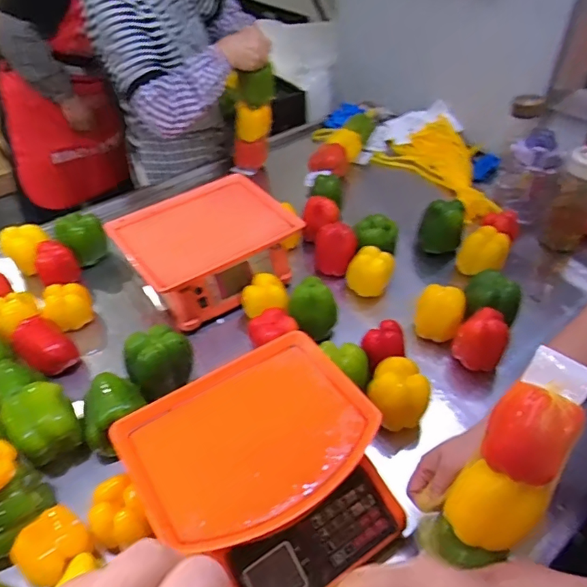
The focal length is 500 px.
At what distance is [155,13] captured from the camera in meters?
1.11

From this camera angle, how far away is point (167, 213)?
1003mm

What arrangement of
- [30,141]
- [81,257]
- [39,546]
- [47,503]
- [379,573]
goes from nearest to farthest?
[379,573] < [39,546] < [47,503] < [81,257] < [30,141]

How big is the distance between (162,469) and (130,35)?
34.80 inches

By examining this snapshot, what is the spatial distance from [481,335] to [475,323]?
23 mm

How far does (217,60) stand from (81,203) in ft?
3.58

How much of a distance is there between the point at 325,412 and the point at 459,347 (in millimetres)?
305

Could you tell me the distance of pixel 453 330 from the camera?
0.86 meters

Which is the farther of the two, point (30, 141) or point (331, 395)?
point (30, 141)

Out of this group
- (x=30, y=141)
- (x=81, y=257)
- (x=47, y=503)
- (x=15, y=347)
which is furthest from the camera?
(x=30, y=141)

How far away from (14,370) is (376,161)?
3.471ft

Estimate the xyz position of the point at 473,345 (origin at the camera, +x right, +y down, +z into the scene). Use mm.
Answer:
(294, 84, 812)

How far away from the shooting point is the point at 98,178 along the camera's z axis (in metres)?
1.91

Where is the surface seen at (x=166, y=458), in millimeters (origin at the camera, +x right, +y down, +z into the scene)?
(-152, 198, 599)

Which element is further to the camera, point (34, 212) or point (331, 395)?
point (34, 212)

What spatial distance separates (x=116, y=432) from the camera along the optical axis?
0.61 meters

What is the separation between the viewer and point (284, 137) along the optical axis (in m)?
1.84

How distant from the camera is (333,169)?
4.119 feet

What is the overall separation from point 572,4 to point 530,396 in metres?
1.13

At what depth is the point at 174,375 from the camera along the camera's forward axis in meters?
0.76

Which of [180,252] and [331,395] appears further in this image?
[180,252]

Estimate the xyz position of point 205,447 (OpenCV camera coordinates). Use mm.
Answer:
(-109, 190, 616)

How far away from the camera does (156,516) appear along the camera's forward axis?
54.3 centimetres
